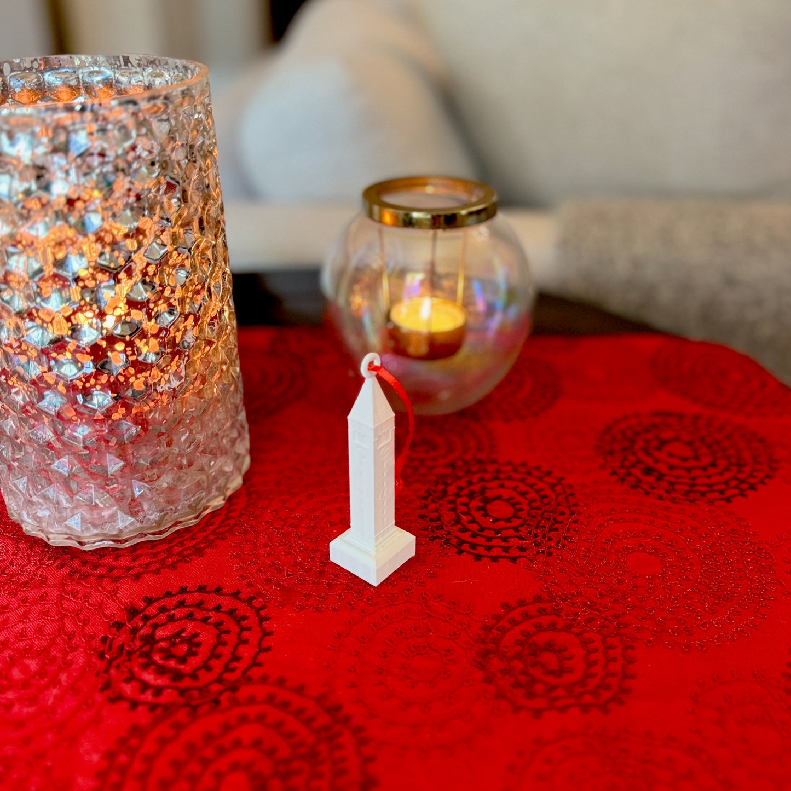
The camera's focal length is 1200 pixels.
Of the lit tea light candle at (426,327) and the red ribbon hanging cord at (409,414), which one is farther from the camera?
the lit tea light candle

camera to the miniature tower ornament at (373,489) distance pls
48.3 cm

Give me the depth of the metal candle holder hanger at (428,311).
59.9 cm

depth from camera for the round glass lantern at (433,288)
62.0 cm

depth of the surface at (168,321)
48.5 cm

